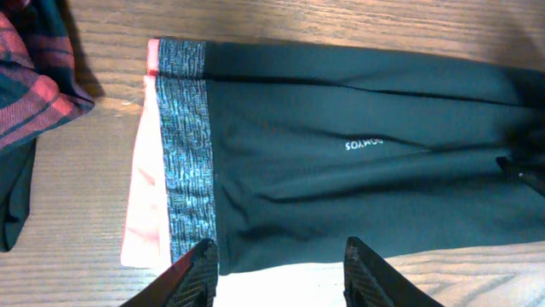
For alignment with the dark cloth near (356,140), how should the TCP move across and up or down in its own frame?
0.078 m to the right, then 0.031 m down
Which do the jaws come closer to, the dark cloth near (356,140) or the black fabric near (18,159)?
the dark cloth
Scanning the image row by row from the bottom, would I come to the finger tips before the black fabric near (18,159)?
yes
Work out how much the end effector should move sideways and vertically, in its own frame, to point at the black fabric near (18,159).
0.197 m to the left, then 0.024 m down
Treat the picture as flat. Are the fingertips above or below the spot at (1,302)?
above
